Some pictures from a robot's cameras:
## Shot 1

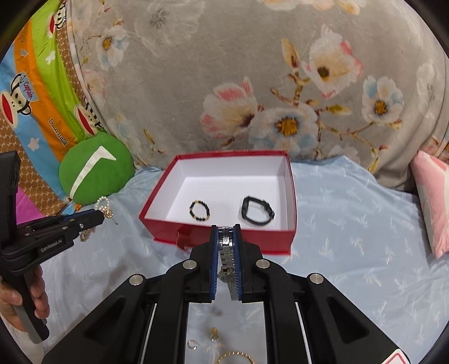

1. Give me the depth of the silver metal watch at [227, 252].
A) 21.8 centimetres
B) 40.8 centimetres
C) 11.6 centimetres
C
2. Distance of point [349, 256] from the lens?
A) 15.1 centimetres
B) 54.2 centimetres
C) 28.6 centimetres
C
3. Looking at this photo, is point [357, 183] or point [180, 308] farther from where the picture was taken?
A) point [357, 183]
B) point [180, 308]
A
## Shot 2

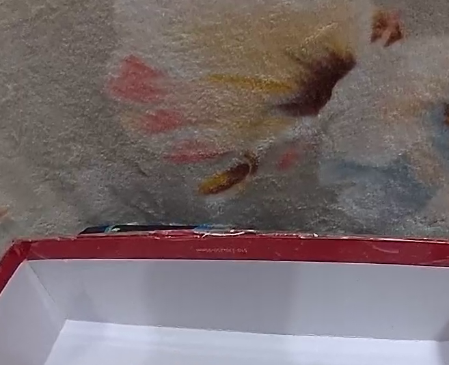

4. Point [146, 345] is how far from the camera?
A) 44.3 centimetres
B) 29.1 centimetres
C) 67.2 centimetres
B
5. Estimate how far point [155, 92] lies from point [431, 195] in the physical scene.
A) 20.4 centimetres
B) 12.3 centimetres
A
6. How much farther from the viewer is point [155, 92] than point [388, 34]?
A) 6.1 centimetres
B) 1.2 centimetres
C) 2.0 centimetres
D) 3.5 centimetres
A
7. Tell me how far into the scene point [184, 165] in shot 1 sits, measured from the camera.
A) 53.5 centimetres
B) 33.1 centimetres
A
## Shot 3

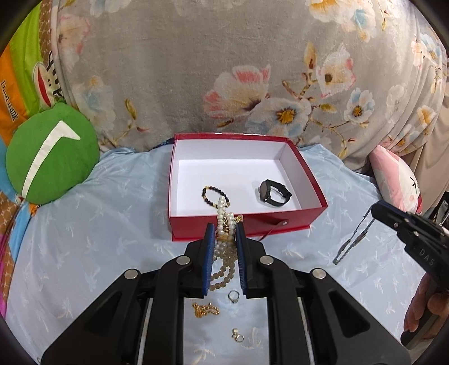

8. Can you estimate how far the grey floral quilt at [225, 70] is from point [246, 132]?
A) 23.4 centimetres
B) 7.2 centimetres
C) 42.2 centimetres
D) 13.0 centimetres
A
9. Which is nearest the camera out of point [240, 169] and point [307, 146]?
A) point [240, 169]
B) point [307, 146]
A
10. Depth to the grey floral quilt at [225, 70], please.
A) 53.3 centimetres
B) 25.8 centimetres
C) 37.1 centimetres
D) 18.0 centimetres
C
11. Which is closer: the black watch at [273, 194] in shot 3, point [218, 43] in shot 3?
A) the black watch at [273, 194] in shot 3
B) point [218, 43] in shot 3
B
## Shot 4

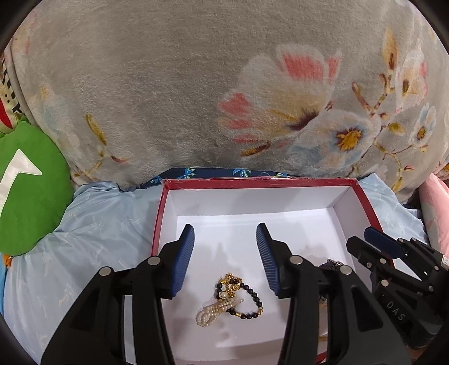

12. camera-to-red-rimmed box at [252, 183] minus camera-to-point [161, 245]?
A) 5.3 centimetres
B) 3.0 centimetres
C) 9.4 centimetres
A
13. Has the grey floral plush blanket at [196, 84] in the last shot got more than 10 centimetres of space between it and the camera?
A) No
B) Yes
B
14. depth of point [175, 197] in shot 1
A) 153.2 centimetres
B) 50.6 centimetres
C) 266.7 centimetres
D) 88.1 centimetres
B
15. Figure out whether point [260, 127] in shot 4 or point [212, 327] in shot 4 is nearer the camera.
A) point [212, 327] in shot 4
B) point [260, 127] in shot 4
A
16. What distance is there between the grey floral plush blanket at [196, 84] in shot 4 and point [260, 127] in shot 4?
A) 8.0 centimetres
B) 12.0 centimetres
B
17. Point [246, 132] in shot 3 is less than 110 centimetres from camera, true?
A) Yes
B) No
A
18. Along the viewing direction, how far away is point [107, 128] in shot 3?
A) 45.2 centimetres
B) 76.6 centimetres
A
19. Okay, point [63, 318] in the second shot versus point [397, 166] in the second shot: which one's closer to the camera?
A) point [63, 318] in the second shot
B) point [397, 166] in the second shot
B
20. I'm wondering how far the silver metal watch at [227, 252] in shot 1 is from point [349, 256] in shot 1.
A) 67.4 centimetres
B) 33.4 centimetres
B
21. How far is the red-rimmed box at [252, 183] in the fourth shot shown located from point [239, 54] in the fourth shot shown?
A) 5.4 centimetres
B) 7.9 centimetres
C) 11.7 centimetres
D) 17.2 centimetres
D
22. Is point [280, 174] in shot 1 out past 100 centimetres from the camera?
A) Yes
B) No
B
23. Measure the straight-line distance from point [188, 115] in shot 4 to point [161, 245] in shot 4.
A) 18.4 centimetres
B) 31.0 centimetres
A
